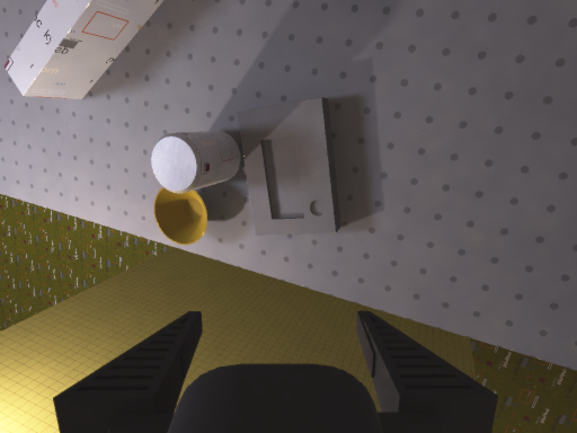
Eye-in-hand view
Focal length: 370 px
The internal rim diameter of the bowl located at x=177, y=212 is 92 millimetres.
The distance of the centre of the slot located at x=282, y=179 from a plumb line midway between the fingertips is 126 millimetres.
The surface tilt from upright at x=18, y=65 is 90°.
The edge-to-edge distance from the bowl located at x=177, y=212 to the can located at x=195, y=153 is 14 millimetres.
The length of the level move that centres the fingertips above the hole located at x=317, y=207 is 80 millimetres.
